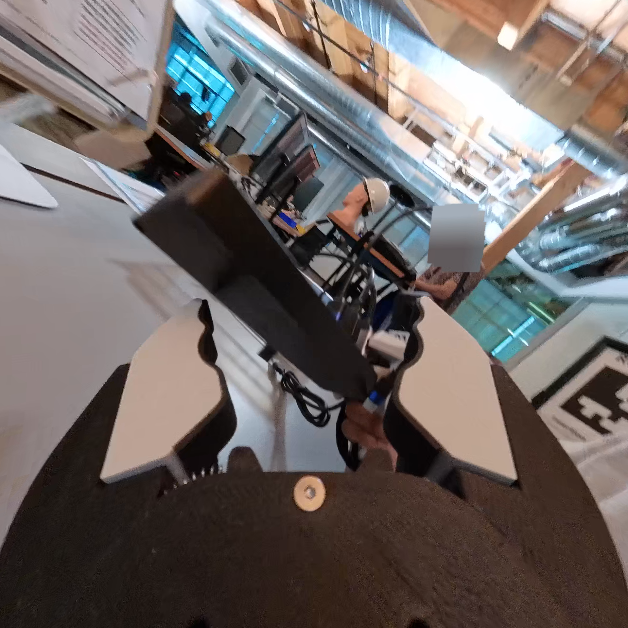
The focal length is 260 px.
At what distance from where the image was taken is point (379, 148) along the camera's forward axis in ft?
16.19

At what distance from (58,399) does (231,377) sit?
0.15 metres

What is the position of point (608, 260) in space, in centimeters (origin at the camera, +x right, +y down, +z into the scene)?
(345.7, -63.2, 309.2)

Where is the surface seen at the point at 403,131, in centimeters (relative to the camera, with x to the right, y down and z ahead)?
(145.2, -295.4, 426.1)

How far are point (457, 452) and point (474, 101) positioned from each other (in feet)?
10.43

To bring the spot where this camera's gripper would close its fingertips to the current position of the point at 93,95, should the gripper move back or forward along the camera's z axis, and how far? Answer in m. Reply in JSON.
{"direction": "forward", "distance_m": 0.130}

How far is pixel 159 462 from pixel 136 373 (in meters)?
0.03

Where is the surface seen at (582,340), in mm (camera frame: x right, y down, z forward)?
(2921, 290, 2864)

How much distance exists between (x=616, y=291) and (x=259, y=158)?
3.84 meters

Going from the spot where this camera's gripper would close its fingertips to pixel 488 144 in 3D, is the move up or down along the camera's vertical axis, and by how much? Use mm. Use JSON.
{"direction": "up", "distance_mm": 2234}

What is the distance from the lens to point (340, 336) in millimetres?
149

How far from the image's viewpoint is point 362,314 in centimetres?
20.8

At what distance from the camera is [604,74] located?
2199mm

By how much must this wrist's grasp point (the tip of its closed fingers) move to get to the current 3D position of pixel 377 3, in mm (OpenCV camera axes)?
(525, -2558, 2033)

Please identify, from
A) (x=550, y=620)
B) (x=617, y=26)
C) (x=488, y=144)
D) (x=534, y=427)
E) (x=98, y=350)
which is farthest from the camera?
(x=488, y=144)

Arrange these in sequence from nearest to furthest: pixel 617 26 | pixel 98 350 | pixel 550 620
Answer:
pixel 550 620, pixel 98 350, pixel 617 26

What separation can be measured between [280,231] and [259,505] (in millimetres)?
4207

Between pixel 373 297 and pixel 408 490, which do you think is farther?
pixel 373 297

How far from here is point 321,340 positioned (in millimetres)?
141

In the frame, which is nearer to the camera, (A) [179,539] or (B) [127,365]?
(A) [179,539]

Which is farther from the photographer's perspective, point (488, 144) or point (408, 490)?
point (488, 144)

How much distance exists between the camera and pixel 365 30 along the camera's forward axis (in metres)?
2.46

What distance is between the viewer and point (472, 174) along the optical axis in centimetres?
387.0

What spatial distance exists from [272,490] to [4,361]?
22.5cm

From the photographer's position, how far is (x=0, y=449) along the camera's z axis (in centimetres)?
13.7

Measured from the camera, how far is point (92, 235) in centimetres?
34.6

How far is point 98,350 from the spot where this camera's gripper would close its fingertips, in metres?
0.20
